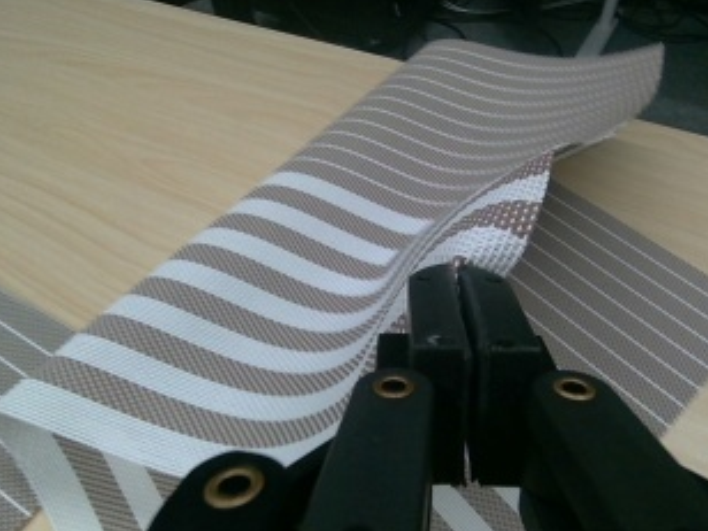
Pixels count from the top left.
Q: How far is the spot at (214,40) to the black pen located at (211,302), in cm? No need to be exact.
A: No black pen in view.
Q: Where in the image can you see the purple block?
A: Not found.
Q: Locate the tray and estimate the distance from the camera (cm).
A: No tray in view.
